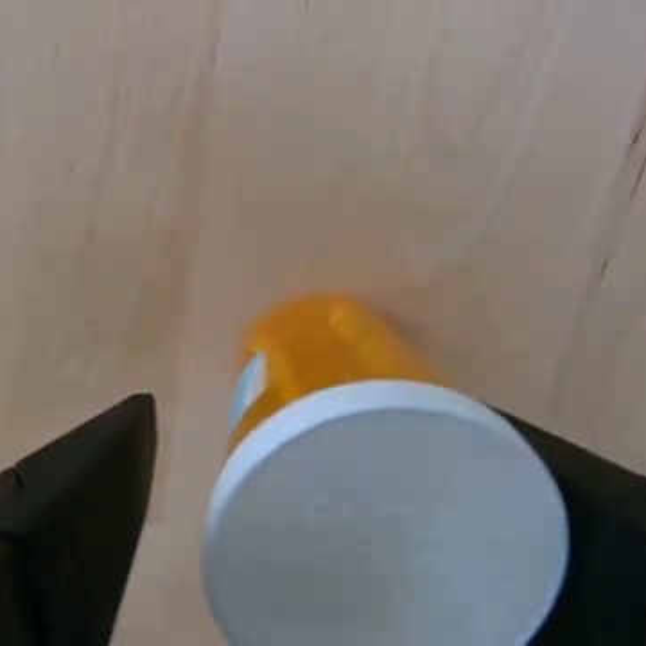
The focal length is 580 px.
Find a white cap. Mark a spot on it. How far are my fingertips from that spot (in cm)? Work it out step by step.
Where the fingertips would meet: pixel (314, 430), depth ≈ 11.0 cm
White cap: pixel (386, 539), depth ≈ 6.5 cm
Forward = object depth - fingertip depth = 6.5 - 11.0 = -4.5 cm
Right of the fingertips ≈ 0.4 cm
Down from the fingertips ≈ 0.5 cm
Distance = √(forward² + right² + down²) = √((-4.5)² + 0.4² + 0.5²) = 4.5 cm
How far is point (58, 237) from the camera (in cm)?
12.5
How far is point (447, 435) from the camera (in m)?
0.064
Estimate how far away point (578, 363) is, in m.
0.139
